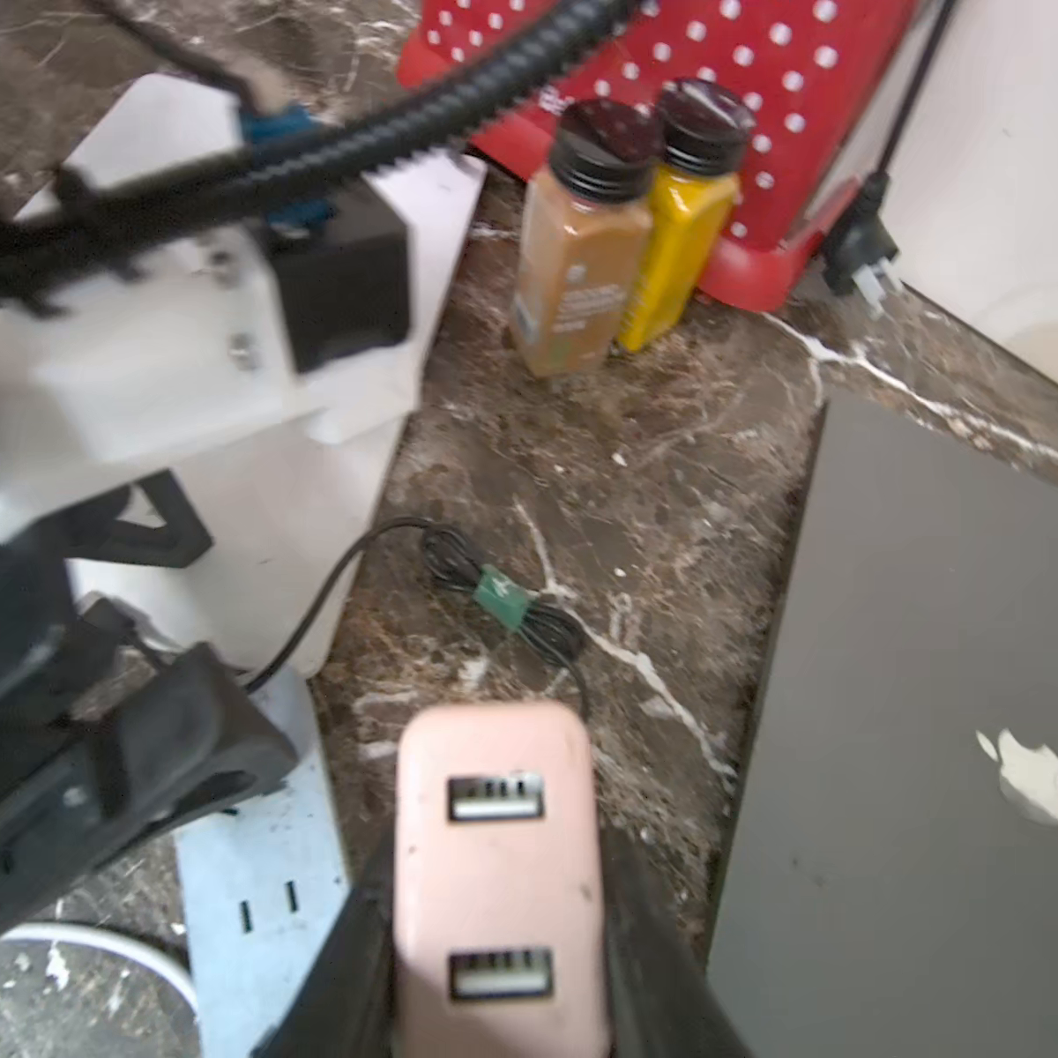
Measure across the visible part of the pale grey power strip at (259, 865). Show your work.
Real size ≈ 4.6 cm
Edges: (177, 876), (344, 854)
Size in pixels = √((344 - 177)² + (876 - 854)²) = 168 px
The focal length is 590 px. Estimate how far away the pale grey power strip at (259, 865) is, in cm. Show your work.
Distance = focal length × real size / size in pixels = 590 × 4.6 / 168 = 16.2 cm
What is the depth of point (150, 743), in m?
0.112
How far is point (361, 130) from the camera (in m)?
0.096
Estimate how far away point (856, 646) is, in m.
0.245
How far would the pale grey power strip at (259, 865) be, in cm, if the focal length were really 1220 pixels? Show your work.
Distance = focal length × real size / size in pixels = 1220 × 4.6 / 168 = 33.4 cm
